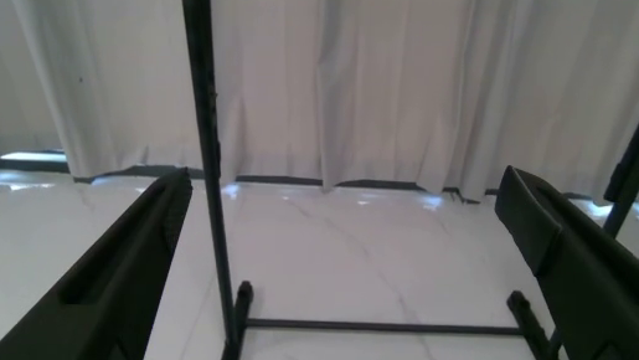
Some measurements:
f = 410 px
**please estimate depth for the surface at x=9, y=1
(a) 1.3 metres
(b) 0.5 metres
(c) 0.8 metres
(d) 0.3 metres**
a

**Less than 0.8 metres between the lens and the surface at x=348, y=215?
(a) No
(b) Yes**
a

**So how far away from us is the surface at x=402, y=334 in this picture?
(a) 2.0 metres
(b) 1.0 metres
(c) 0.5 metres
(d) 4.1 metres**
b

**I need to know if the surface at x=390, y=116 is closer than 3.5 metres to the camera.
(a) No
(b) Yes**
b

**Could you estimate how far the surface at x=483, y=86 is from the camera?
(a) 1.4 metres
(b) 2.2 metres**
a

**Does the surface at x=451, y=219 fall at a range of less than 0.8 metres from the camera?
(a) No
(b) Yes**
a

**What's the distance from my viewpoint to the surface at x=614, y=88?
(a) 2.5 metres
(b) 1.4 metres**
b

